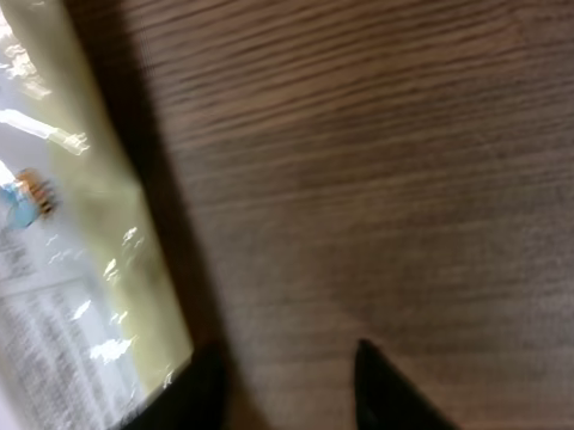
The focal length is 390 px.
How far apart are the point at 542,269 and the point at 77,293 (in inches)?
6.00

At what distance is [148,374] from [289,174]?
0.092 m

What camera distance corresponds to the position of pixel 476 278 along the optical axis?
12.1cm

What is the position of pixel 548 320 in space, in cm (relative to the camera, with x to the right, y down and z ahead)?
(8.3, 3.4, 12.2)

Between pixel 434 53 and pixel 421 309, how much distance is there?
78 mm

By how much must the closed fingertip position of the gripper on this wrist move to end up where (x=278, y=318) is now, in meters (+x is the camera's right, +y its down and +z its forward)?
(-0.004, 0.002, 0.041)

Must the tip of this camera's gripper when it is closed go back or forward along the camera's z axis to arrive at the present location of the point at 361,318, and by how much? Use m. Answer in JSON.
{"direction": "forward", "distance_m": 0.036}

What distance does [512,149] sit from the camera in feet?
0.352

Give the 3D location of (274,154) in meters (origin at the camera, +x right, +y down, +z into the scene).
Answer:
(-0.004, -0.018, 0.118)

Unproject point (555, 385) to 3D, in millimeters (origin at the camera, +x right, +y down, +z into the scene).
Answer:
(90, 57, 128)

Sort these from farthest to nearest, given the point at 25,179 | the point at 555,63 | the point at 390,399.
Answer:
the point at 25,179 → the point at 555,63 → the point at 390,399

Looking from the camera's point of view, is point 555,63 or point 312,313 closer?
point 555,63

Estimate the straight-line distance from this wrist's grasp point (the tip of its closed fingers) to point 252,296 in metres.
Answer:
0.042

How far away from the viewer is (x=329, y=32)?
0.105m

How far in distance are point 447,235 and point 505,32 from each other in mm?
57

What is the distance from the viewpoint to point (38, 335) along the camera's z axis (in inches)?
5.68

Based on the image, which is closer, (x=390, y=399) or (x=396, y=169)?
(x=390, y=399)

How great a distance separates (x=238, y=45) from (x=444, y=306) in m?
0.102

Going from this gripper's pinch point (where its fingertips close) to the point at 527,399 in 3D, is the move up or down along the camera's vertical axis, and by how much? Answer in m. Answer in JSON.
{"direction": "down", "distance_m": 0.029}

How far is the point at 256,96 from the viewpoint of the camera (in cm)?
11.3

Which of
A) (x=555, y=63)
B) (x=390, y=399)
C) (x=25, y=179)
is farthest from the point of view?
(x=25, y=179)

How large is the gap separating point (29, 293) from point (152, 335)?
0.153ft

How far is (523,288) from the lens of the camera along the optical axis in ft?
0.392

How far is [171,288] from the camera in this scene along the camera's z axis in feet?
0.454

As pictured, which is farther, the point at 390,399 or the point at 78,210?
the point at 78,210

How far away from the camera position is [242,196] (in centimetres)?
12.3

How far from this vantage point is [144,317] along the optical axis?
136mm
